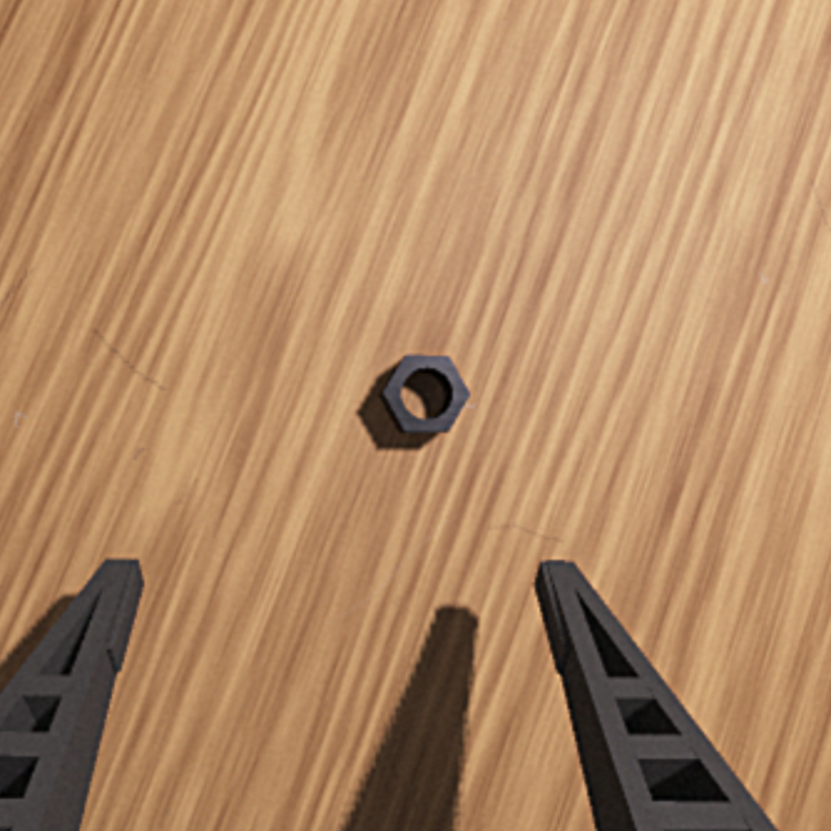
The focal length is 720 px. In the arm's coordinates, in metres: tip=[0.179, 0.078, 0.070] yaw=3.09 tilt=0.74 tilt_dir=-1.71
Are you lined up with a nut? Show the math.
Nut: pixel (449, 389)
Going straight down, the gripper lands at: (332, 556)
Gap right in the picture ≈ 0.024 m
Gap up in the picture ≈ 0.036 m
Picture right, in the arm's axes = (cos(yaw), sin(yaw)) = (cos(3.09), sin(3.09)) = (-0.999, 0.052)
Picture up, in the arm's axes = (-sin(yaw), cos(yaw)) = (-0.052, -0.999)
Move = gap right × picture right + gap up × picture up = 0.024 × (-0.999, 0.052) + 0.036 × (-0.052, -0.999) = (-0.026, -0.035) m
New position = tip + move = (0.179, 0.078) + (-0.026, -0.035) = (0.153, 0.043) m
Distance to move = √((-0.026)² + (-0.035)²) = 0.044 m
Lined up (within 0.02 m)? 0.044 ≥ 0.02, so no
